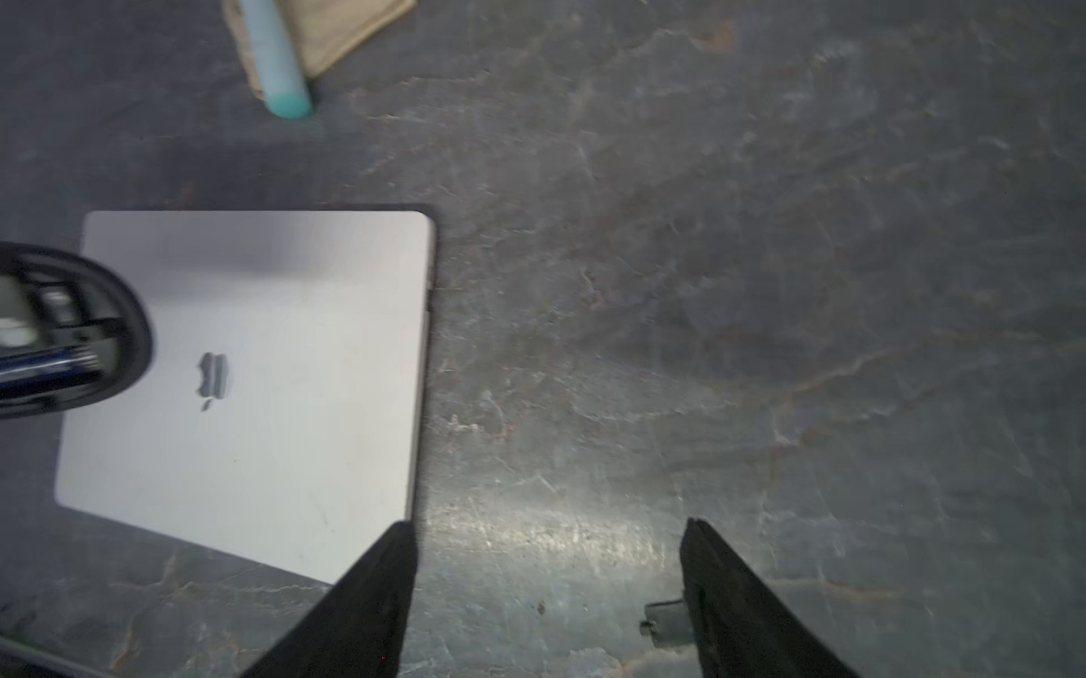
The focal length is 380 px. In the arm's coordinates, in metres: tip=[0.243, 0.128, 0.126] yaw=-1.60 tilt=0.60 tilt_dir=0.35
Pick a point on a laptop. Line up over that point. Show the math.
Laptop: at (250, 453)
Where the gripper would land: (599, 449)
Offset right in the picture ≈ -0.224 m
Offset up in the picture ≈ -0.014 m
Picture right, in the arm's axes = (cos(yaw), sin(yaw)) = (cos(-1.60), sin(-1.60)) = (-0.029, -1.000)
Picture up, in the arm's axes = (-sin(yaw), cos(yaw)) = (1.000, -0.029)
Move = offset right · picture right + offset up · picture up = -0.224 · (-0.029, -1.000) + (-0.014) · (1.000, -0.029) = (-0.008, 0.224) m
New position = tip + move = (0.243, 0.128) + (-0.008, 0.224) = (0.235, 0.352) m
Length of the move = √((-0.008)² + 0.224²) = 0.224 m
Already lined up (within 0.02 m)? 0.224 ≥ 0.02, so no
